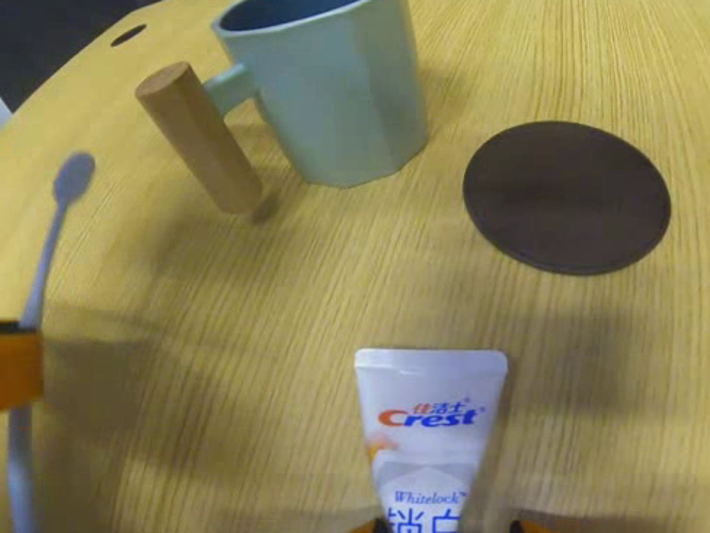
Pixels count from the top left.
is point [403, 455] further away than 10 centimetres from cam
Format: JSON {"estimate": true}
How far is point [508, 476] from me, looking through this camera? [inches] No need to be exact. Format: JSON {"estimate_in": 5}
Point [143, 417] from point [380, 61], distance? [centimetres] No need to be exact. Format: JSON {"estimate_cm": 18}
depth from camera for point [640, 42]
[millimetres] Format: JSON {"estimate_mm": 237}
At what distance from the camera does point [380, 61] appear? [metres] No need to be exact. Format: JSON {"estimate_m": 0.17}
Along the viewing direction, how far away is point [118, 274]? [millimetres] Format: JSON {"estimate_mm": 225}
